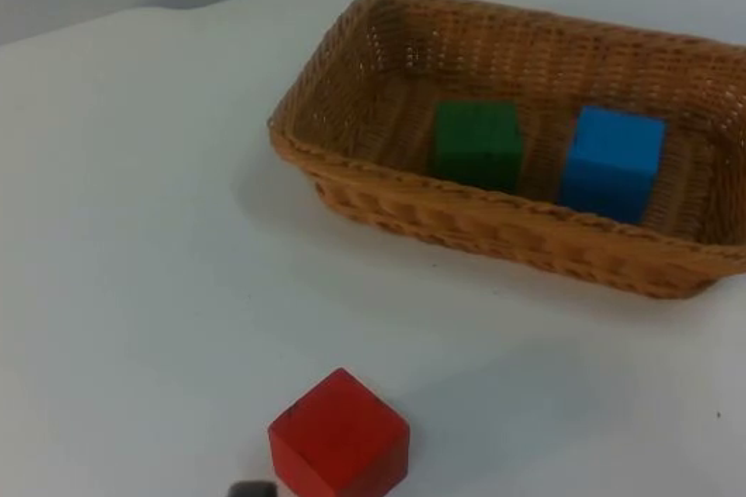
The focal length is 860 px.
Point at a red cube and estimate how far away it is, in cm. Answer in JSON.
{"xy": [339, 448], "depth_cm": 39.8}
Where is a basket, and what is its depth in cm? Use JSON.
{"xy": [479, 223], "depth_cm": 49.9}
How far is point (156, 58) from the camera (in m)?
0.696
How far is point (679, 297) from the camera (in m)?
0.502
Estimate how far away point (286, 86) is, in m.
0.663
